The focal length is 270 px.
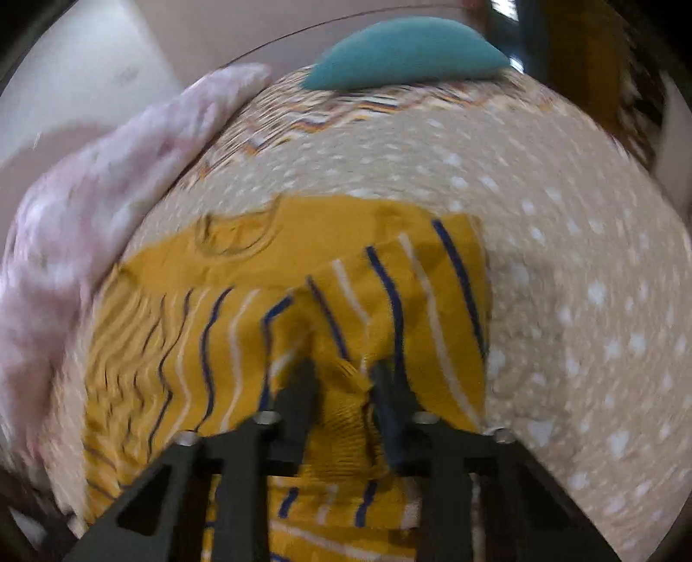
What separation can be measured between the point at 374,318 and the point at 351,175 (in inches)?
7.03

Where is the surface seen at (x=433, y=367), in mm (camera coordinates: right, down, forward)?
(42, 32, 113)

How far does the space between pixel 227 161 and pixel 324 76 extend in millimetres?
259

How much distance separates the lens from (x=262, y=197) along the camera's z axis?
0.931 ft

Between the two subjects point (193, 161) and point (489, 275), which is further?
point (193, 161)

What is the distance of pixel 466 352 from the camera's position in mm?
116

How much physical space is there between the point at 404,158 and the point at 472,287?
0.564 feet

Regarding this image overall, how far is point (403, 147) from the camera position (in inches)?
9.65

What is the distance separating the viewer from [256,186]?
1.004 feet

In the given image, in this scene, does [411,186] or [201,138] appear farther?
[201,138]

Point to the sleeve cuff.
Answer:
[346, 407]

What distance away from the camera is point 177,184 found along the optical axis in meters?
0.481

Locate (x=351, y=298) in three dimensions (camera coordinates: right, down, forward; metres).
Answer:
(0.005, 0.001, 0.131)

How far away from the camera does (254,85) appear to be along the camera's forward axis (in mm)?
760

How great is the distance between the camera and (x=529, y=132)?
20.6 cm

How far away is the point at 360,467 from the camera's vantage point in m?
0.093

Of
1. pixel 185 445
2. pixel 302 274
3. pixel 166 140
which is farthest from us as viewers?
pixel 166 140
